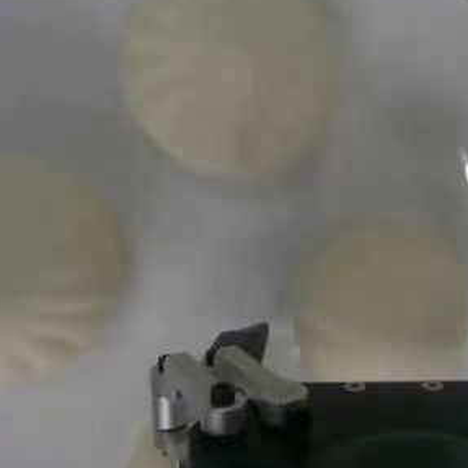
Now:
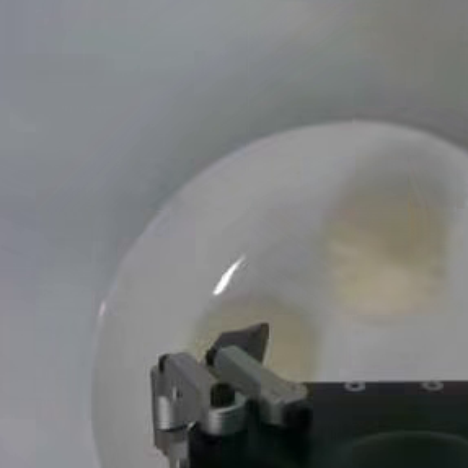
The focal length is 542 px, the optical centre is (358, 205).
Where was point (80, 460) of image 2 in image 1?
out of view
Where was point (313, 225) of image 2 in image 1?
[110, 28]
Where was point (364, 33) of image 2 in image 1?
out of view
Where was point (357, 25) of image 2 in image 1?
out of view
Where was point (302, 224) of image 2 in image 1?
[88, 24]
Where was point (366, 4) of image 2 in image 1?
out of view
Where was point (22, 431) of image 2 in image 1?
out of view
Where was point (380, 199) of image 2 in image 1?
out of view
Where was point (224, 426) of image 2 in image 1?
on the gripper
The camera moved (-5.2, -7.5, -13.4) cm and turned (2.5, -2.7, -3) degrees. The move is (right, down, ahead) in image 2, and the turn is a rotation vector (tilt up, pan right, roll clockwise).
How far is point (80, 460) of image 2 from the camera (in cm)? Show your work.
In image 1: out of view, so can't triangulate
Depth by eye ≈ 32.0 cm
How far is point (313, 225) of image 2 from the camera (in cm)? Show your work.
In image 1: (110, 28)
Lens distortion: small
Corrected for the turn = (110, 28) rotated by (-2.5, 2.7, 3) degrees = (152, 45)
Parallax in y = 45 - 225 = -180 px
Pixels from centre = 45 - 205 = -160 px
Depth = (focal length · move down - pixels from centre · move ahead) / parallax = (542 · (-7.5) - (-160) · (-13.4)) / (-180) = (-4065 - 2144) / (-180) = -6209 / (-180) = 34.5 cm
